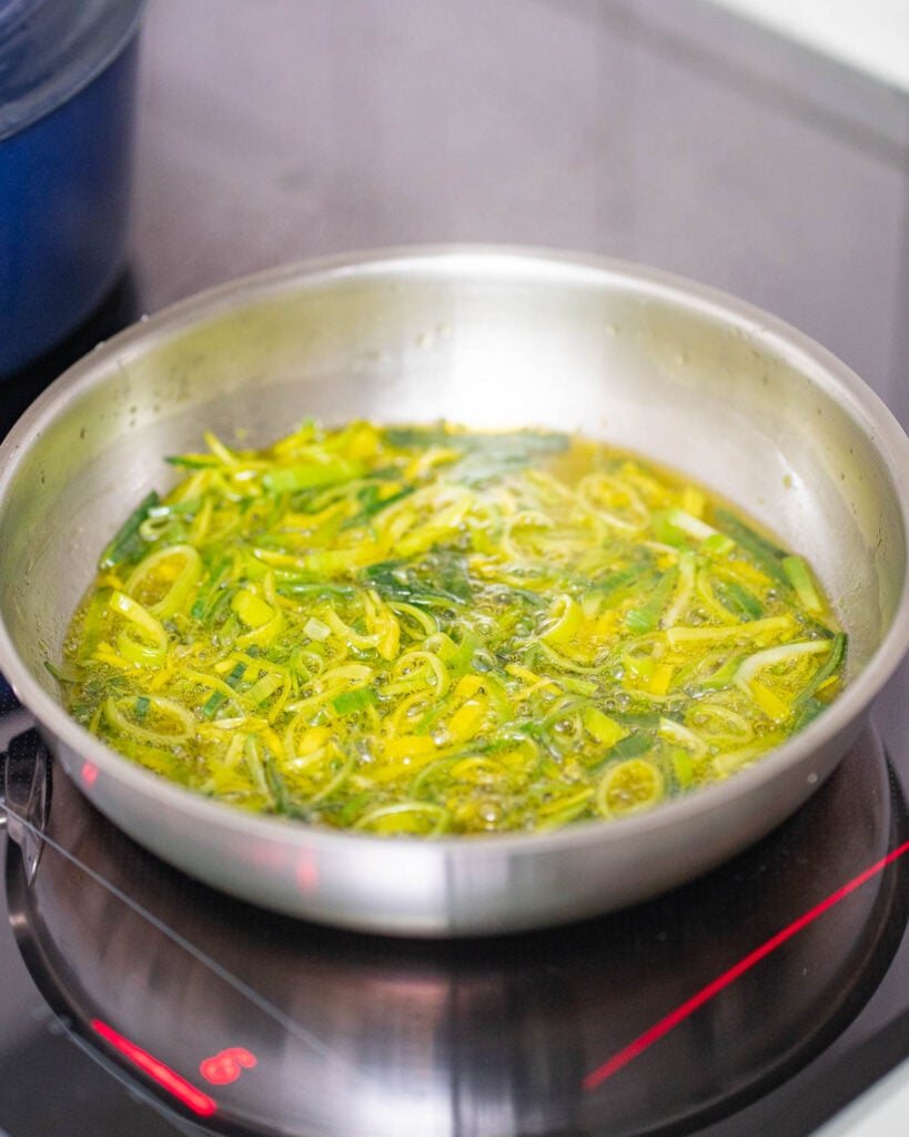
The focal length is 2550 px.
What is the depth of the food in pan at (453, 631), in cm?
71.5
